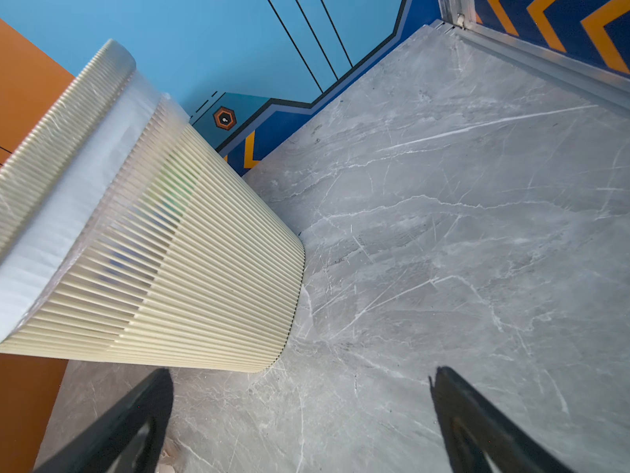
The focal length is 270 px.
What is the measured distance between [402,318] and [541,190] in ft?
0.60

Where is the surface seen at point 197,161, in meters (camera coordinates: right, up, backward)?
(-0.111, 0.066, -0.242)

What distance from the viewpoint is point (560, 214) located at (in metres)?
0.26

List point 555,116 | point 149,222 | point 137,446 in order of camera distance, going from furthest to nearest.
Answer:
point 555,116 → point 149,222 → point 137,446

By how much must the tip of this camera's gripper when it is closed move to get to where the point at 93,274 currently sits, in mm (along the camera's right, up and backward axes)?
(-142, 25, -74)

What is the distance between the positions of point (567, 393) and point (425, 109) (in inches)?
13.58

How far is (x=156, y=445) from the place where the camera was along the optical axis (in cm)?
8.4

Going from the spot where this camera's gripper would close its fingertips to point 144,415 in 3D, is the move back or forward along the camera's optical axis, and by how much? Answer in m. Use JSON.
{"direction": "back", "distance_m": 0.018}

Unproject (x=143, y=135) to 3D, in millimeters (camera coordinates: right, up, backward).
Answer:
(-133, 73, -196)

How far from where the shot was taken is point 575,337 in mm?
218

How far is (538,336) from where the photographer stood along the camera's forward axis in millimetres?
228

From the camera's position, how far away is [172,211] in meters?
0.21

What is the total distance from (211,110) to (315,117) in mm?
211

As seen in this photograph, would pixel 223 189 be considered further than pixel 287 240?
No

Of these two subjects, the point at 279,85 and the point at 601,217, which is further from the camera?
the point at 279,85

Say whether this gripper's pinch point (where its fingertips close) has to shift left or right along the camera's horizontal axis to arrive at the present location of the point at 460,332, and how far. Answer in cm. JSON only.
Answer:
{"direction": "right", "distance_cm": 14.1}

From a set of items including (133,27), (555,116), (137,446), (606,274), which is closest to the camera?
(137,446)

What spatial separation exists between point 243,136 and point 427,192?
1.323 feet

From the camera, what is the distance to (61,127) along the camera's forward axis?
151 mm

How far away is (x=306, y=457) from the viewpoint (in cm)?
27.9

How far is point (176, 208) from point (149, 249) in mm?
39

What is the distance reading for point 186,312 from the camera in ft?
0.74

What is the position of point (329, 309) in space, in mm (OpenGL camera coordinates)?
(17, -86, -339)

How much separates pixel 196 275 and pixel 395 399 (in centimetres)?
21.6

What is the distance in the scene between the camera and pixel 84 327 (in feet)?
0.57

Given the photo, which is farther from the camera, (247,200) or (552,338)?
(247,200)

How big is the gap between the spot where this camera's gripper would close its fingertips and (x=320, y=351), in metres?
0.24
